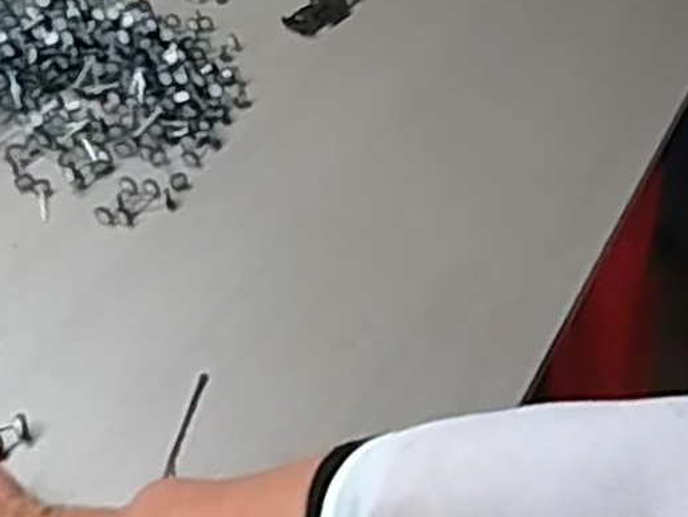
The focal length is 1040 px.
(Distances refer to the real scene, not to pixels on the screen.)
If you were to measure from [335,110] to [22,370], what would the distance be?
0.256m

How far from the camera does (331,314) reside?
1.821 ft

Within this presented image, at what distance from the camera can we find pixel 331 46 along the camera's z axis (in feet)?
2.314

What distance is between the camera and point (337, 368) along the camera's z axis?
532 mm

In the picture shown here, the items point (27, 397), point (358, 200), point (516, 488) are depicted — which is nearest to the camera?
point (516, 488)

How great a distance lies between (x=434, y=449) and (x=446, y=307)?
9.32 inches

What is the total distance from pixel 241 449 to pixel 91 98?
263mm

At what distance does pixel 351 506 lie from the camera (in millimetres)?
337

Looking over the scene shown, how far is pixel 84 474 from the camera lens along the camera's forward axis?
48.8cm

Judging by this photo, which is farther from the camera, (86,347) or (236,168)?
(236,168)

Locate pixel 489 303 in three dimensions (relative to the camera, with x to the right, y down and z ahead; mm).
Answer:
(78, 23, 556)

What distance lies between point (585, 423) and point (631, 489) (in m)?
0.026

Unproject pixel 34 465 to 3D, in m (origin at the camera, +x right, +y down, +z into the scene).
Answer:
(-0.141, 0.094, 0.491)

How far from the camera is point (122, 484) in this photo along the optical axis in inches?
19.00

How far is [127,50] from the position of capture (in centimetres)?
66.7

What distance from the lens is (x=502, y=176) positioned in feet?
2.007

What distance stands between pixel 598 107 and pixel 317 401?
26.1 centimetres

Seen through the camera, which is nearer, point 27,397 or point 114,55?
point 27,397

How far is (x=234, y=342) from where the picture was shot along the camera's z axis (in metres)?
0.534

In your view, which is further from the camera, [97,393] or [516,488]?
[97,393]

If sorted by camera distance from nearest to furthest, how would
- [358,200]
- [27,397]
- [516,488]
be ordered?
[516,488]
[27,397]
[358,200]

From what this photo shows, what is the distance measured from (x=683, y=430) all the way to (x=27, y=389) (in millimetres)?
341

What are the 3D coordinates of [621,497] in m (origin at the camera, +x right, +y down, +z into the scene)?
(0.074, 0.063, 0.281)
